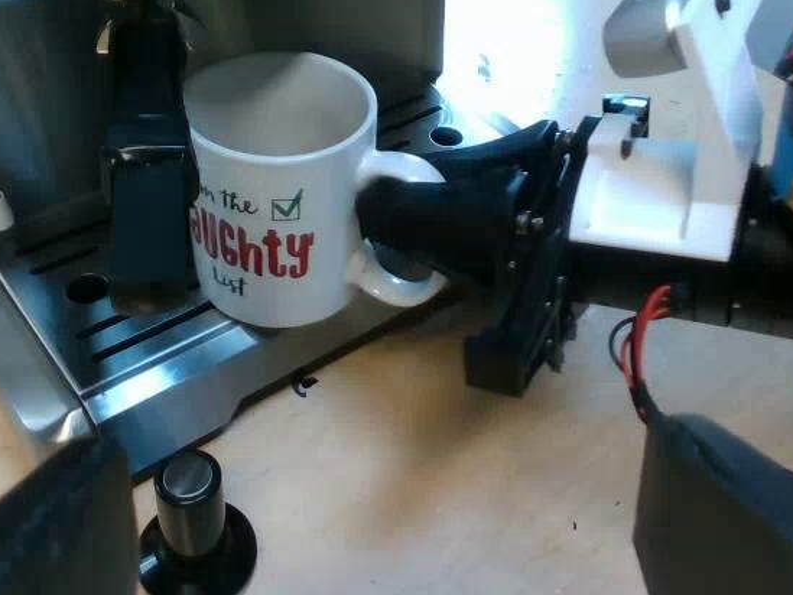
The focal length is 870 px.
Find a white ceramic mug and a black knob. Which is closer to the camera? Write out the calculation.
White ceramic mug: pixel (280, 122), depth ≈ 37.9 cm
Black knob: pixel (200, 540), depth ≈ 33.6 cm
Compare the depths: 33.6 < 37.9
Answer: black knob
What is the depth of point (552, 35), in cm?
70.0
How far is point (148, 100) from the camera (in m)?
0.261
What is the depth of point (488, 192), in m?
0.315
